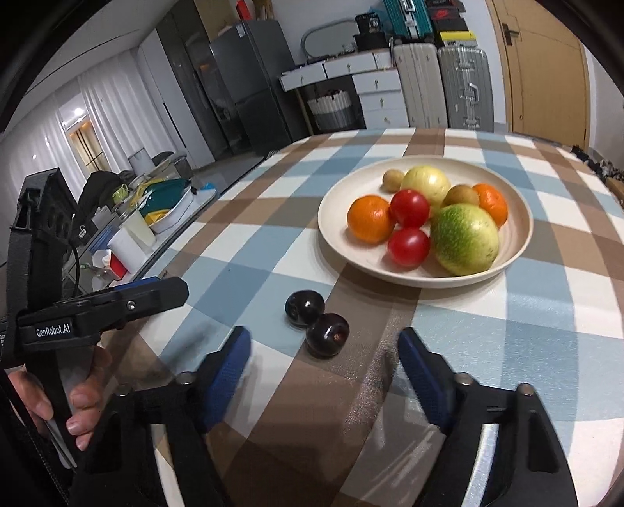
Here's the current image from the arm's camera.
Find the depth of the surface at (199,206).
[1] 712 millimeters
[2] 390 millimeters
[1]
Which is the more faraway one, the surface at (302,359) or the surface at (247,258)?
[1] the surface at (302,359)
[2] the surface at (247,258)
[2]
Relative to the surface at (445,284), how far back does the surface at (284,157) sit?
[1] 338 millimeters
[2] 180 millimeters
[1]
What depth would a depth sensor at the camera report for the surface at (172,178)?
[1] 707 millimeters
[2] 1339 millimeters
[1]
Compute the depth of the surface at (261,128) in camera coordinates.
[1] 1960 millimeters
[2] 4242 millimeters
[1]
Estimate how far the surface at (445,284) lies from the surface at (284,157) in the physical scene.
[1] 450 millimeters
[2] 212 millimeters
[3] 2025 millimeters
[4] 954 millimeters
[1]
